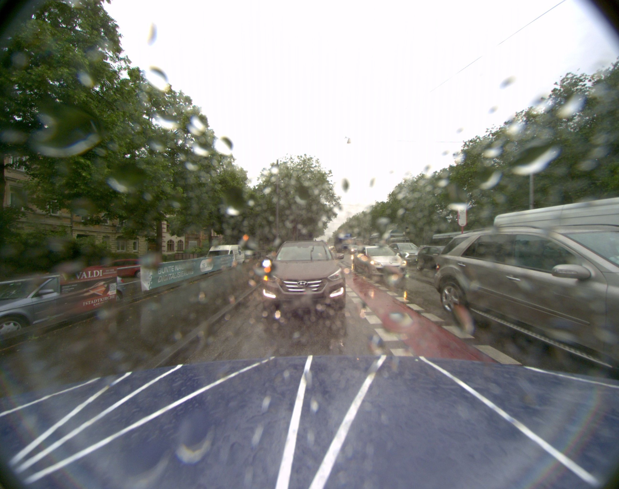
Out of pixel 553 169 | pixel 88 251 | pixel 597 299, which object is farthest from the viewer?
pixel 553 169

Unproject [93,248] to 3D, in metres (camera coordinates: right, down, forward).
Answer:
(-18.84, 0.11, 18.87)

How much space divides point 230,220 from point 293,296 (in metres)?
27.0

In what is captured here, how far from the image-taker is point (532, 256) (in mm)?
3132

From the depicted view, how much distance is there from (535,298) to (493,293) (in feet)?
2.32

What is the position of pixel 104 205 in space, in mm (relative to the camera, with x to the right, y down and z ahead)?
(-8403, -1683, 8852)

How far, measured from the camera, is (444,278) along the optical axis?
4.60m

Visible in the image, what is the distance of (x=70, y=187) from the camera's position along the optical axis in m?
7.66

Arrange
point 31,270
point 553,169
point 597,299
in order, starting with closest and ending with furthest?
1. point 597,299
2. point 31,270
3. point 553,169

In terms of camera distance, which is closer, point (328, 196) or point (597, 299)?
point (597, 299)

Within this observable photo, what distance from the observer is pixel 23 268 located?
573 inches

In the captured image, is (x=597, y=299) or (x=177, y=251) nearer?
(x=597, y=299)

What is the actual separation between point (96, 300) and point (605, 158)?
4598 cm

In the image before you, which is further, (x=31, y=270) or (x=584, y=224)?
(x=31, y=270)

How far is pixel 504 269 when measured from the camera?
331 centimetres

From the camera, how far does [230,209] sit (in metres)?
28.5

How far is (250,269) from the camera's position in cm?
1368

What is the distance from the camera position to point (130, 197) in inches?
408

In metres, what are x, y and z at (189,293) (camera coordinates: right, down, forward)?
(-3.98, 1.52, 7.16)

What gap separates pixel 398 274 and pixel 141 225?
13636 mm

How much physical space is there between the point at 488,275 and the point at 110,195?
11.6 metres

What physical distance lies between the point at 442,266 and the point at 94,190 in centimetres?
1140

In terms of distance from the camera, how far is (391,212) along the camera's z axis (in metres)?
62.4
